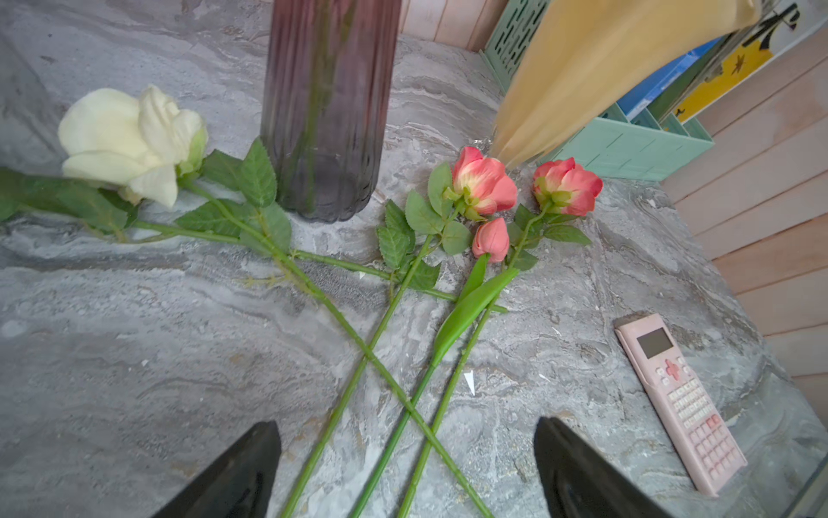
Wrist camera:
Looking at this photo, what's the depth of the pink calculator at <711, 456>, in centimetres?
It's 29.3 centimetres away.
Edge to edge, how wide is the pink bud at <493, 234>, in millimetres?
Just about 37 millimetres.
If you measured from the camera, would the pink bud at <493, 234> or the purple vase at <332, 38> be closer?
The purple vase.
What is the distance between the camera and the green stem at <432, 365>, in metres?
The green stem at <432, 365> sits about 0.239 metres away.
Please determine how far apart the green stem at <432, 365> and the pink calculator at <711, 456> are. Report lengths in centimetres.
approx 31.2 centimetres
